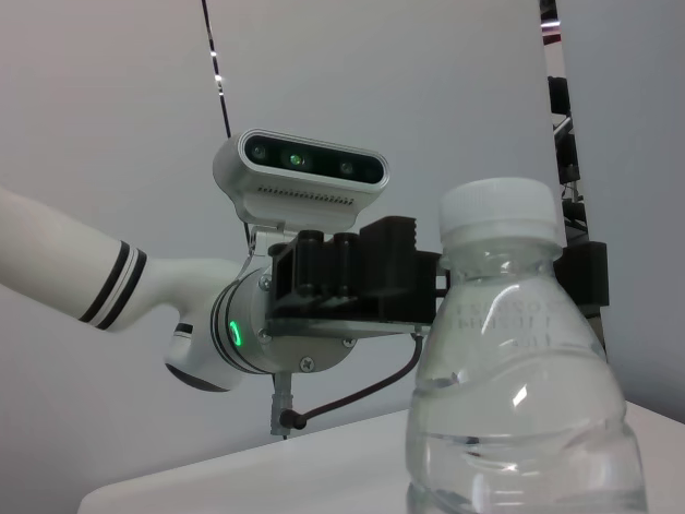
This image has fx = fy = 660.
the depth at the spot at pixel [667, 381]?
73.5 cm

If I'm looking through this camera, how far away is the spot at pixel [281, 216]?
34.4 cm

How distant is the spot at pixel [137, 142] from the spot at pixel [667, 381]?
64.3 cm

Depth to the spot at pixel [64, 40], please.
71.1 cm

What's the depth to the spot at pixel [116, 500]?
69.8 cm

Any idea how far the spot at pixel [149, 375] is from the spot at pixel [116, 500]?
13.5 cm

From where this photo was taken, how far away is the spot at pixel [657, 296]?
72.6 cm

